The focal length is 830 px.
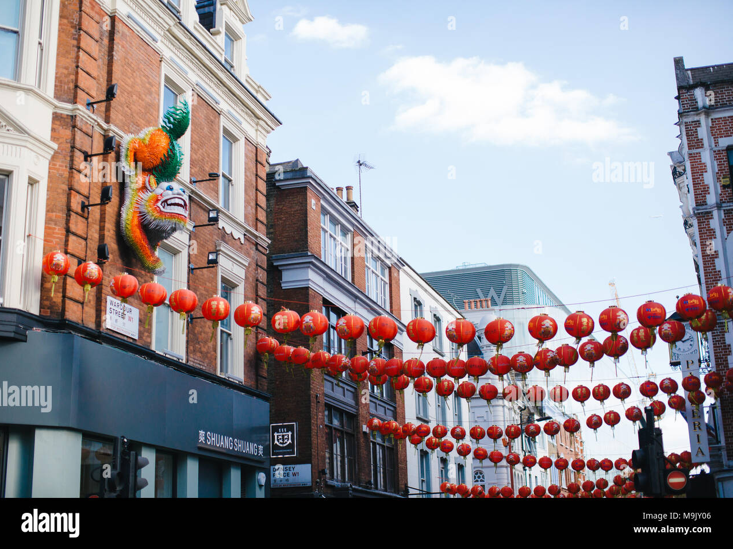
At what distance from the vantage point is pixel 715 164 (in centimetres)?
2629

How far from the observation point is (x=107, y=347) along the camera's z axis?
51.7ft

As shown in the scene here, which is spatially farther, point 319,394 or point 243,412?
point 319,394

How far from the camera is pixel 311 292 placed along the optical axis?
2787 cm

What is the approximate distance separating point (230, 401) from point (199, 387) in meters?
1.51

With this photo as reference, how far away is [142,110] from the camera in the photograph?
60.9 feet

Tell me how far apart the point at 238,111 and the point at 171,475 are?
34.9ft

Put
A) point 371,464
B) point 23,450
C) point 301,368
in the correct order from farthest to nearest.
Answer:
point 371,464 > point 301,368 > point 23,450

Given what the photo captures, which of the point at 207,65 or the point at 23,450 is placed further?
the point at 207,65

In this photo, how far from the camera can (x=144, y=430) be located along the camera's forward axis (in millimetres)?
16576

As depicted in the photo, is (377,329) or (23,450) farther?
(377,329)

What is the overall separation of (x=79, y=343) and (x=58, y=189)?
305 cm

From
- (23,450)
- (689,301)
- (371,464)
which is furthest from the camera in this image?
(371,464)

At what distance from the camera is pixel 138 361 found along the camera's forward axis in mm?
16717

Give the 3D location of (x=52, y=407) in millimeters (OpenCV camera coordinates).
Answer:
(-5381, 2281, 14170)

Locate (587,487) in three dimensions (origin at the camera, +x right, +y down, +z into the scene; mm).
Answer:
(9870, 9550, 36972)

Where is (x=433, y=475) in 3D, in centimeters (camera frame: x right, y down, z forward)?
(322, 966, 3963)

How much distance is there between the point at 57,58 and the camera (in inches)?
637

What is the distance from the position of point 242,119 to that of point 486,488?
38673 millimetres

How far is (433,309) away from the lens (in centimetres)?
4341

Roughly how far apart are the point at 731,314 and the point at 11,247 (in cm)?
1424

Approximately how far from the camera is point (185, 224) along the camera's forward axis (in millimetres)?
18014

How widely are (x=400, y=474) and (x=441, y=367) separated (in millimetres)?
15001
